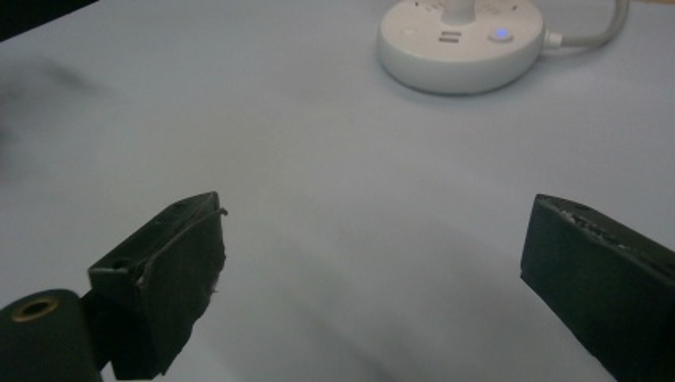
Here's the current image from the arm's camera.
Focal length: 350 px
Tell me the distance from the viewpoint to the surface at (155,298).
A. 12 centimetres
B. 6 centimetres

B

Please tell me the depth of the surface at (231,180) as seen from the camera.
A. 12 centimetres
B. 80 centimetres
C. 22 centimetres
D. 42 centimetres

C

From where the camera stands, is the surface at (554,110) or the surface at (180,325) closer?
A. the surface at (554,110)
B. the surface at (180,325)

B

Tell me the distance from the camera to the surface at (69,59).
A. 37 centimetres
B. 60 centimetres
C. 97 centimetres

A

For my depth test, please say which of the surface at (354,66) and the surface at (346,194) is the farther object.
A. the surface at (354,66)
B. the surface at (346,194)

A

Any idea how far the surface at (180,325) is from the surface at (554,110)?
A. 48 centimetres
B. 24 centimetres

B

